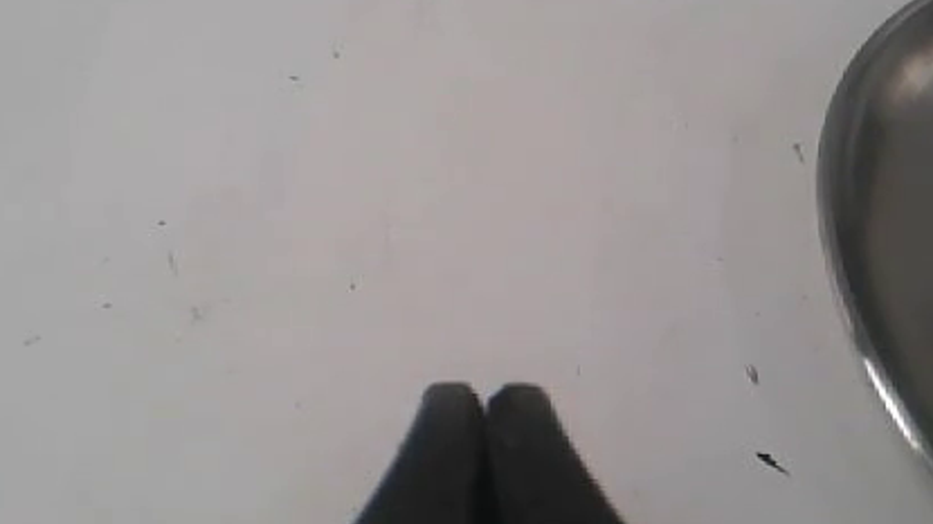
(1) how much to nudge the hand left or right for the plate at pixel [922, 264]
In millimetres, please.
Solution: right by 111
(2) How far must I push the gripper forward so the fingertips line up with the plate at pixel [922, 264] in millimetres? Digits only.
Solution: 150
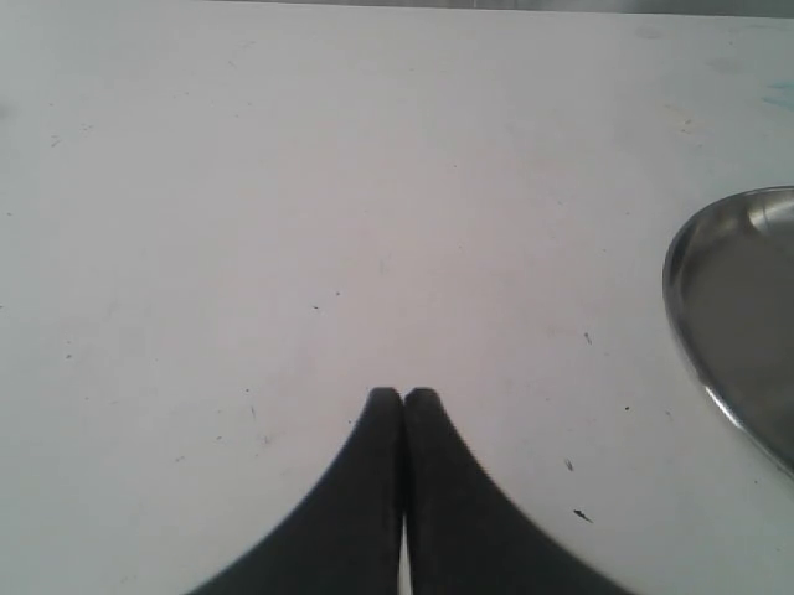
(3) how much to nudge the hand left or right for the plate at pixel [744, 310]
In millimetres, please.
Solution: right by 182
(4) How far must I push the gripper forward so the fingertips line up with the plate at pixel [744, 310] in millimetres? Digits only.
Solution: 196
